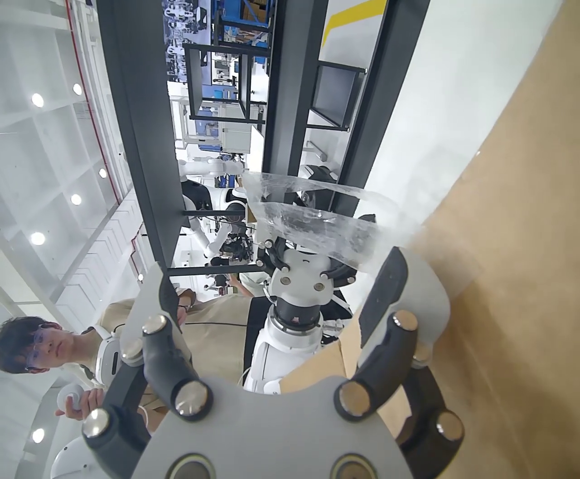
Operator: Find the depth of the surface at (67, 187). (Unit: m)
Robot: approx. 3.92 metres
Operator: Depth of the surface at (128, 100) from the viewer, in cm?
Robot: approx. 37 centimetres
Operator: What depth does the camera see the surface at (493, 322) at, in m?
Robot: approx. 0.08 metres
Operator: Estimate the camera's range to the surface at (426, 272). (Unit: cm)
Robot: approx. 8 centimetres
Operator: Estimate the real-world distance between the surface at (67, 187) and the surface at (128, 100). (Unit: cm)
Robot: approx. 528 centimetres
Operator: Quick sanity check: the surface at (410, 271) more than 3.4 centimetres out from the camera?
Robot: yes
